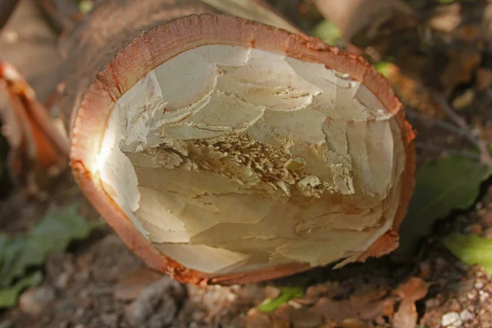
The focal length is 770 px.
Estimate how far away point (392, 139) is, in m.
0.294
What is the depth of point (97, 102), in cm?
29.1
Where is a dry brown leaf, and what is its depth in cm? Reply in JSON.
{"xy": [353, 307], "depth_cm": 31.1}
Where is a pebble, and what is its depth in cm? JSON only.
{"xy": [156, 303], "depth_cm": 33.9}
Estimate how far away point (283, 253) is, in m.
0.301
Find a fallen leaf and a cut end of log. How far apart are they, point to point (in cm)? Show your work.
Fallen leaf: pixel (440, 195), depth ~ 33.6 cm
Cut end of log: pixel (243, 152), depth ~ 27.0 cm
Gap across the image ~ 8.8 cm
Depth gap = 33.6 - 27.0 = 6.6 cm
Distance = sqrt(gap across the image**2 + depth gap**2) = sqrt(8.8**2 + 6.6**2) = 11.0 cm
